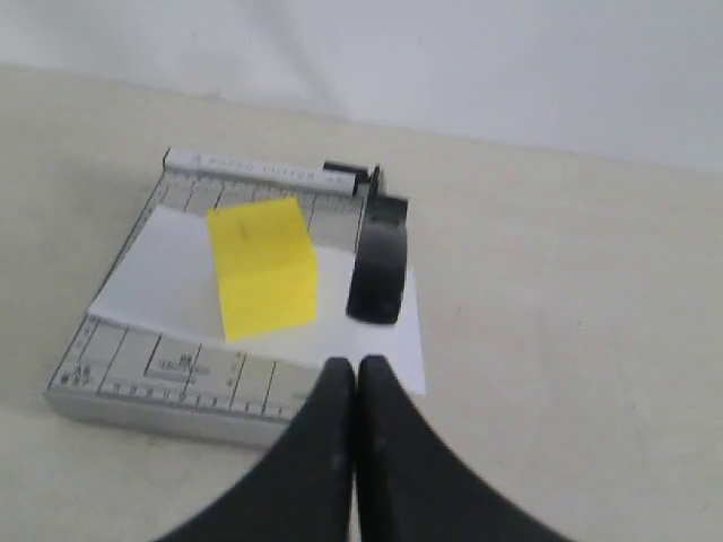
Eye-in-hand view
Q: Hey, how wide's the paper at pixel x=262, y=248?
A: 61 mm
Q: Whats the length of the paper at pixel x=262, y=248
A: 87 mm
